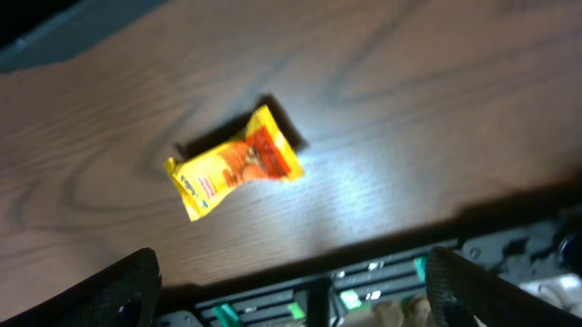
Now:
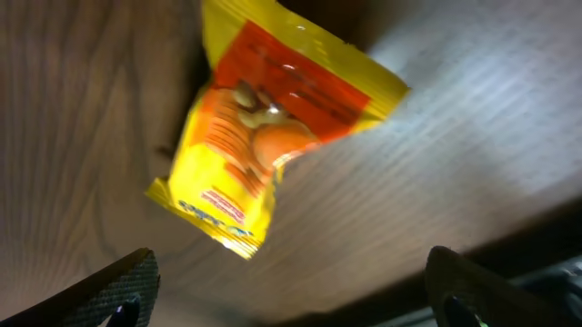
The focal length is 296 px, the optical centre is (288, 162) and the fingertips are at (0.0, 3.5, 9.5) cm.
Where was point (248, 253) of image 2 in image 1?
[193, 219]
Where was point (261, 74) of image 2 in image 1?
[261, 145]
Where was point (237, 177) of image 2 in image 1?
[226, 177]
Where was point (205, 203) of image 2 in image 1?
[196, 182]
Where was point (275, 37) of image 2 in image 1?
[271, 136]
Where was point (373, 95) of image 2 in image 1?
[292, 170]
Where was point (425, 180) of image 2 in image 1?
[294, 215]
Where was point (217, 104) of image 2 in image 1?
[240, 148]
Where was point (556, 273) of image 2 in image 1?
[328, 275]
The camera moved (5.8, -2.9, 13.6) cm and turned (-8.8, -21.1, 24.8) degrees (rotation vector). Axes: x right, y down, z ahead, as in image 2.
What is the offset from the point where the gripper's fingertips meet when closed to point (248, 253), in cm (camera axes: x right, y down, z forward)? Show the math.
Match in image 1: (193, 219)
Lens distortion: small
With the camera's turn undone = (193, 219) rotated by (8.8, 21.1, -24.8) degrees = (324, 182)
Parallax in x = 324 - 248 = 76 px
Pixels from centre = 324 - 288 = 36 px
Depth = (focal length * move right - pixels from centre * move ahead) / parallax = (296 * 5.8 - 36 * 13.6) / 76 = (1716.8 - 489.6) / 76 = 1227.2 / 76 = 16.1 cm
Right of the camera = (x - centre x) * depth / focal length = (248 - 288) * 16.1 / 296 = -2.2 cm
Down from the camera = (y - centre y) * depth / focal length = (253 - 162) * 16.1 / 296 = 4.9 cm
Offset = (right, down, depth) - fingertips = (-2.2, 4.9, 16.1) - (0.0, 3.5, 9.5) = (-2.2, 1.4, 6.6) cm
Between the fingers? no
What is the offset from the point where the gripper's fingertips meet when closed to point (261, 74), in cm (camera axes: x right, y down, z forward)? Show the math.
Match in image 1: (261, 145)
Lens distortion: small
With the camera's turn undone = (261, 145) rotated by (8.8, 21.1, -24.8) degrees = (354, 88)
Parallax in x = 354 - 261 = 93 px
Pixels from centre = 354 - 288 = 66 px
Depth = (focal length * move right - pixels from centre * move ahead) / parallax = (296 * 5.8 - 66 * 13.6) / 93 = (1716.8 - 897.6) / 93 = 819.2 / 93 = 8.8 cm
Right of the camera = (x - centre x) * depth / focal length = (261 - 288) * 8.8 / 296 = -0.8 cm
Down from the camera = (y - centre y) * depth / focal length = (74 - 162) * 8.8 / 296 = -2.6 cm
Offset = (right, down, depth) - fingertips = (-0.8, -2.6, 8.8) - (0.0, 3.5, 9.5) = (-0.8, -6.1, -0.7) cm
Between the fingers? no
